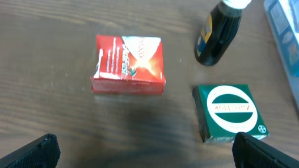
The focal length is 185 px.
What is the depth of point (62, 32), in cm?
28.1
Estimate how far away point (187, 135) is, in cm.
20.7
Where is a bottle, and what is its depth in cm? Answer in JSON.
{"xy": [222, 23], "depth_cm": 21.4}
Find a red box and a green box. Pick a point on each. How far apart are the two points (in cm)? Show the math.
Red box: pixel (128, 64), depth ≈ 21.5 cm
Green box: pixel (231, 113), depth ≈ 19.9 cm
Gap in the image plane ≈ 12.4 cm
Depth gap = 21.5 - 19.9 = 1.6 cm
Straight-line distance = √(gap in the image plane² + depth gap²) = √(12.4² + 1.6²) = 12.5 cm
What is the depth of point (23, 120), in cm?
20.1
